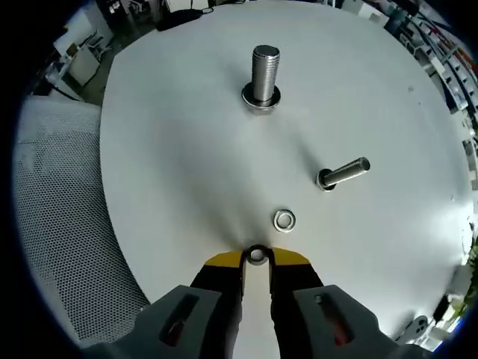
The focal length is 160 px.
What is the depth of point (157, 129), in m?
0.138
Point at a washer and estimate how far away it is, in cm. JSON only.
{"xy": [284, 212], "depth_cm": 12.4}
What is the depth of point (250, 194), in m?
0.127
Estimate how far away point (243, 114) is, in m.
0.141
